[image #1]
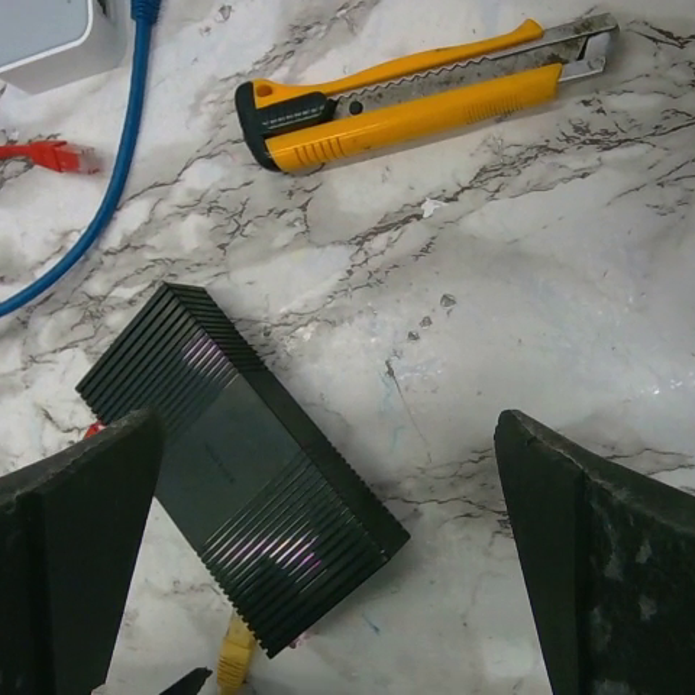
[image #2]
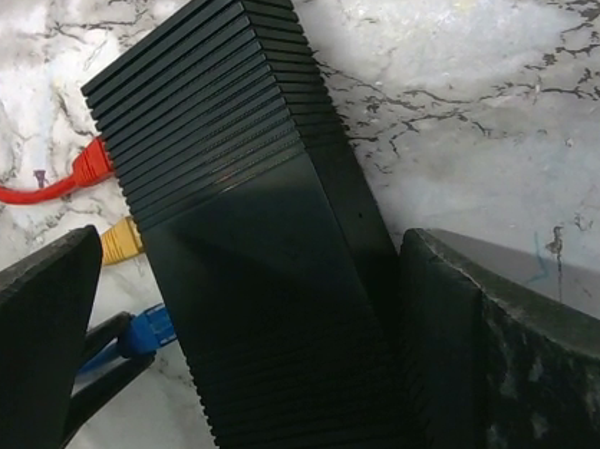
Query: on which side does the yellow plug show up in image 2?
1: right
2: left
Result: 2
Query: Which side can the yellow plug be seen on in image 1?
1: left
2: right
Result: 1
